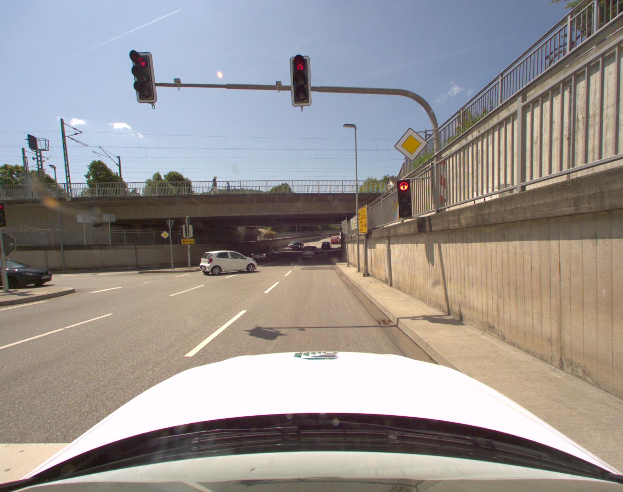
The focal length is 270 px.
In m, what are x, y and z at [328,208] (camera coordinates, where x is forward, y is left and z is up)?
(28.32, -1.79, 3.85)

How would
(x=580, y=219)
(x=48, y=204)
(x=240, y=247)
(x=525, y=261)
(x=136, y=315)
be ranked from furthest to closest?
(x=240, y=247), (x=48, y=204), (x=136, y=315), (x=525, y=261), (x=580, y=219)

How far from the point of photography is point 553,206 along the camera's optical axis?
2.76 metres

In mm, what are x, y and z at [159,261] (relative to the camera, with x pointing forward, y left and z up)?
(26184, 14816, -1474)

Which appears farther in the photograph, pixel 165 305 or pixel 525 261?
pixel 165 305

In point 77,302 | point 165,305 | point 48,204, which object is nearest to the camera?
point 165,305

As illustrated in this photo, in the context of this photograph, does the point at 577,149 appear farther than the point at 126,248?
No

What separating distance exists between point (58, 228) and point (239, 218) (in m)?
16.1

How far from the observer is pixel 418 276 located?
7.02m

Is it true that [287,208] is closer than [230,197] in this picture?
No

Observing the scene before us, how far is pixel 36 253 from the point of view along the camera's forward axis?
2126cm

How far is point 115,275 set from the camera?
1887 cm

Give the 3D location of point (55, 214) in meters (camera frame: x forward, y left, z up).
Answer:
(24.41, 23.15, 2.79)

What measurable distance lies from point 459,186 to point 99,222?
30.4 metres

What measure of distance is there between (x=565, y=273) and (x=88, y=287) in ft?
53.1

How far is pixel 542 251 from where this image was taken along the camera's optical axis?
10.1 ft

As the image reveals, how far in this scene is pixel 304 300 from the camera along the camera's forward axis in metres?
8.10

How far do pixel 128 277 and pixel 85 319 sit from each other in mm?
12562

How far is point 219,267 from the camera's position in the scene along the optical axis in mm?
16558

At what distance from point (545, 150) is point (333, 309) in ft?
16.7

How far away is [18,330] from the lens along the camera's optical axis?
5.32 m

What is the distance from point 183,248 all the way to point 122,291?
1855cm

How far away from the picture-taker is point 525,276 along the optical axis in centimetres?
336
